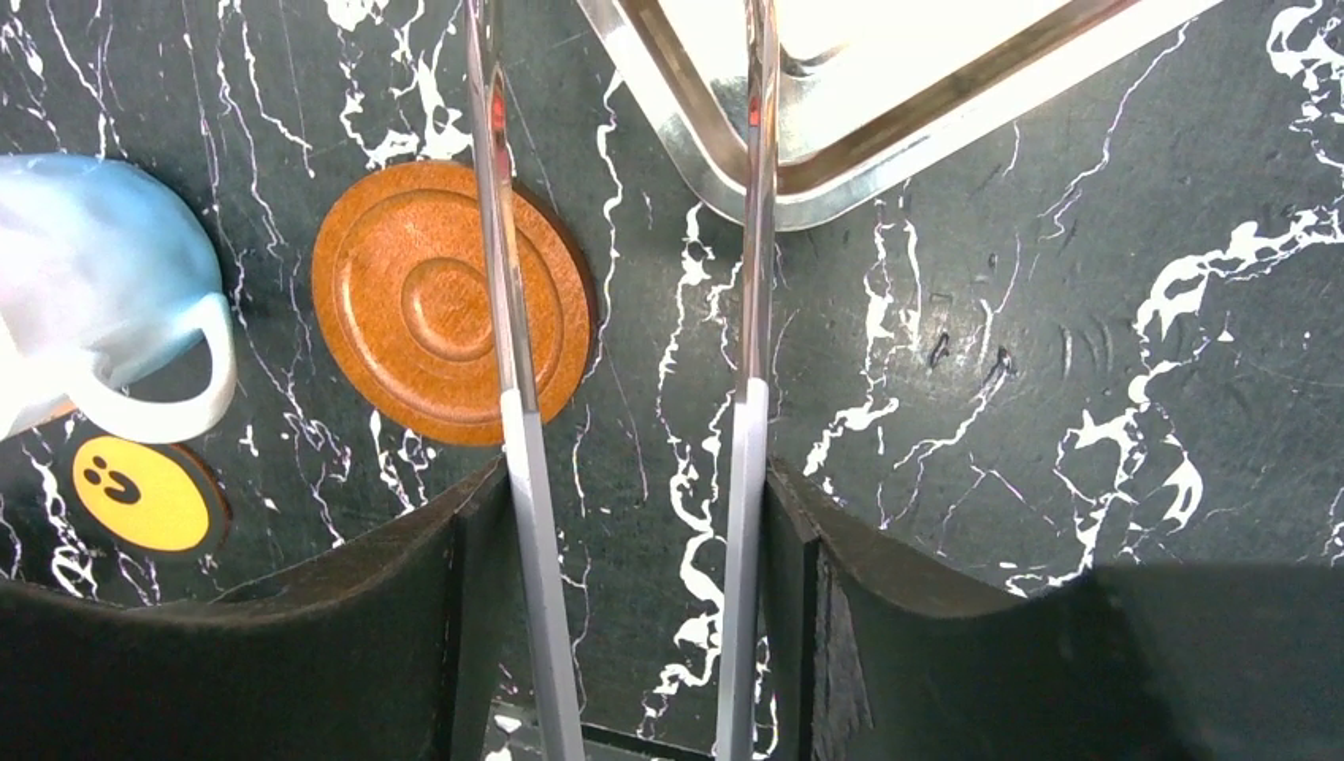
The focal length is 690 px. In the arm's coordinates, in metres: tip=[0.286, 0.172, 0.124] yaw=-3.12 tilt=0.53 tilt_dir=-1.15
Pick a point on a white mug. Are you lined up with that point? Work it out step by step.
White mug: at (110, 265)
Going straight down, the gripper lands at: (714, 323)
Error right in the picture ≈ -0.197 m
Error up in the picture ≈ 0.025 m
Picture right, in the arm's axes = (cos(yaw), sin(yaw)) = (cos(-3.12), sin(-3.12)) = (-1.000, -0.022)
Picture up, in the arm's axes = (-sin(yaw), cos(yaw)) = (0.022, -1.000)
Move = error right · picture right + error up · picture up = -0.197 · (-1.000, -0.022) + 0.025 · (0.022, -1.000) = (0.198, -0.021) m
Target = tip + move = (0.286, 0.172) + (0.198, -0.021) = (0.484, 0.151) m
Length of the move = √(0.198² + (-0.021)²) = 0.199 m
Lined up (within 0.02 m)? 0.199 ≥ 0.02, so no
